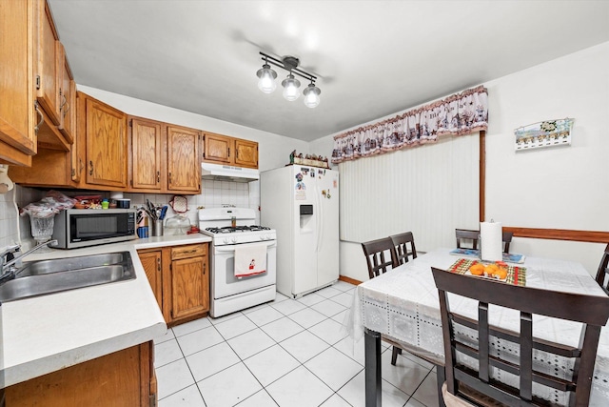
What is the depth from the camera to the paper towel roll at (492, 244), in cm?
159.5
